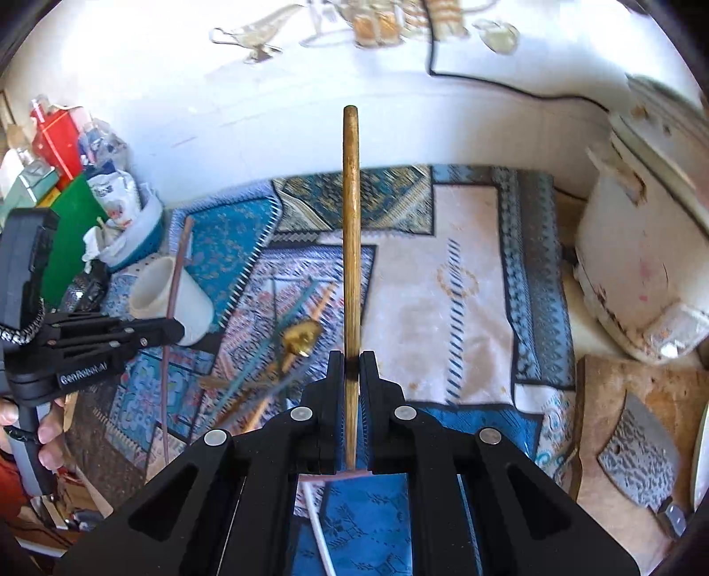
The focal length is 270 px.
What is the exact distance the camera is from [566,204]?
276 mm

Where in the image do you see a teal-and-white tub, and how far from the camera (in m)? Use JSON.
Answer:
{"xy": [133, 226], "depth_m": 0.386}

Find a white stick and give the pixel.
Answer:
[319,532]

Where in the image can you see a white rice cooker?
(634, 266)

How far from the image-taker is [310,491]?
205 millimetres

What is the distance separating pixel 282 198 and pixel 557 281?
427 mm

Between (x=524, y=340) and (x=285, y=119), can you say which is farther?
(x=285, y=119)

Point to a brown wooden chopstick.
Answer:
(351, 222)

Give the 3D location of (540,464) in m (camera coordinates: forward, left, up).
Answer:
(0.170, -0.183, -0.162)

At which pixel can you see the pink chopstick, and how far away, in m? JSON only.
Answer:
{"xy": [175, 284], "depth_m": 0.183}

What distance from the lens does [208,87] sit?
276 millimetres

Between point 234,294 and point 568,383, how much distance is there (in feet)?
1.410

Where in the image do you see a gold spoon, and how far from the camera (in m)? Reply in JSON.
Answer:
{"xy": [304, 337], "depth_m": 0.300}

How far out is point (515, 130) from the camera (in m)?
0.254

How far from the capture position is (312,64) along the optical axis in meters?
0.246

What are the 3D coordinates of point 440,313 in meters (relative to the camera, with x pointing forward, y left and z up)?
(0.285, -0.102, -0.022)

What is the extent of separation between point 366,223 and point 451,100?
214mm

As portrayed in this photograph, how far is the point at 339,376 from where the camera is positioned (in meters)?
0.097

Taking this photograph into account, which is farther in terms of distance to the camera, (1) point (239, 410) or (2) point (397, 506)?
(1) point (239, 410)

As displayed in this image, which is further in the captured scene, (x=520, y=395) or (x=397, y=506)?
(x=520, y=395)

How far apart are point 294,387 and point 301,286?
5.15 inches

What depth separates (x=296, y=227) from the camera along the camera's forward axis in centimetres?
41.5

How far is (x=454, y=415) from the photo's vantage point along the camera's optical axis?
221 mm
